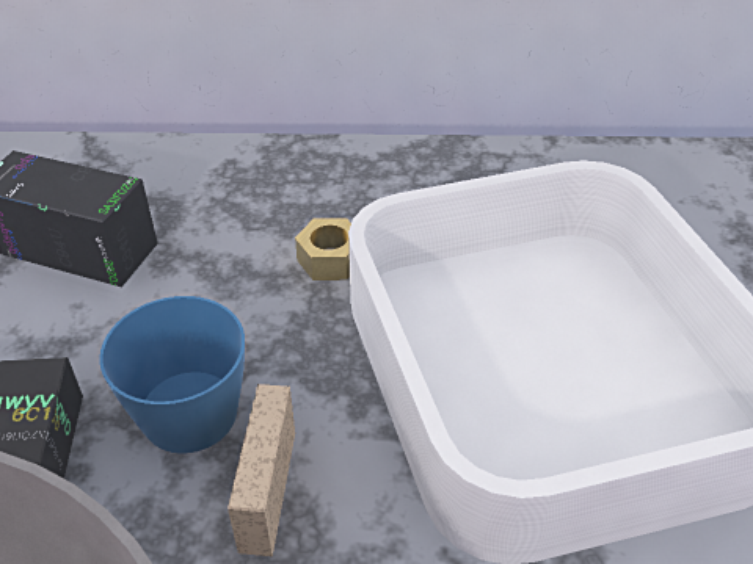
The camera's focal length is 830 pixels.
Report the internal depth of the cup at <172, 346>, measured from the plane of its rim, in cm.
4.2

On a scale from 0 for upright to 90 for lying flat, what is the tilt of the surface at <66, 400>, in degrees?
0

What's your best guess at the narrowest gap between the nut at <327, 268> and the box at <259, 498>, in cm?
10.1

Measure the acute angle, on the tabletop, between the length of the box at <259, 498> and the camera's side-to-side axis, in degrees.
85

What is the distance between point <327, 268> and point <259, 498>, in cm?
15.9

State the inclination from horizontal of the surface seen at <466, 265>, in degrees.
0

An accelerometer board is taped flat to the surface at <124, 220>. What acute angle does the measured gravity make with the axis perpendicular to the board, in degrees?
90

